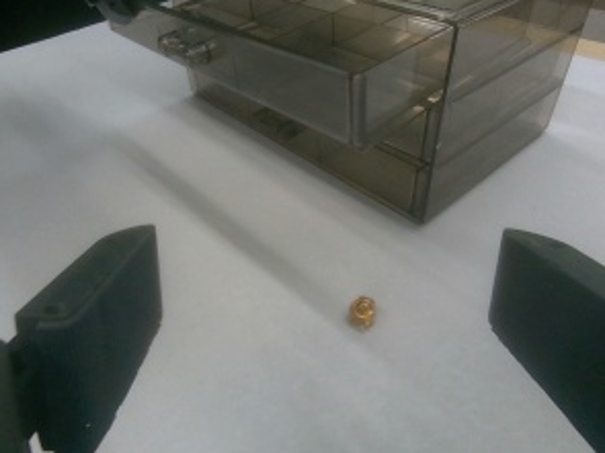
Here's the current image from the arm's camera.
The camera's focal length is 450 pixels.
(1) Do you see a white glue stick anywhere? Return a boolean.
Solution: false
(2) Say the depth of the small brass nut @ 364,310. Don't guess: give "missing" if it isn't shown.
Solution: approximately 0.195 m
